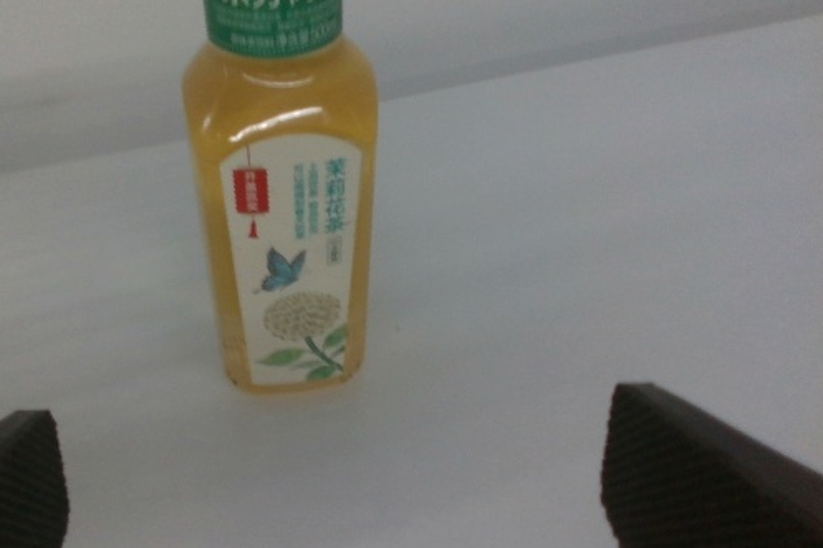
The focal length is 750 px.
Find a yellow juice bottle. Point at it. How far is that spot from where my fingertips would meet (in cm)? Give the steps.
Where the fingertips would meet: pixel (332, 453), depth ~ 11.9 cm
Yellow juice bottle: pixel (280, 95), depth ~ 21.5 cm
Ahead = object depth - fingertip depth = 21.5 - 11.9 = 9.6 cm
Right of the fingertips ~ -1.2 cm
Down from the fingertips ~ -8.0 cm
Straight-line distance = sqrt(ahead**2 + right**2 + down**2) = sqrt(9.6**2 + (-1.2)**2 + (-8.0)**2) = 12.6 cm
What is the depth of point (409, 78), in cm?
51.7
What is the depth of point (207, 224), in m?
0.25
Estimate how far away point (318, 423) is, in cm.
29.9
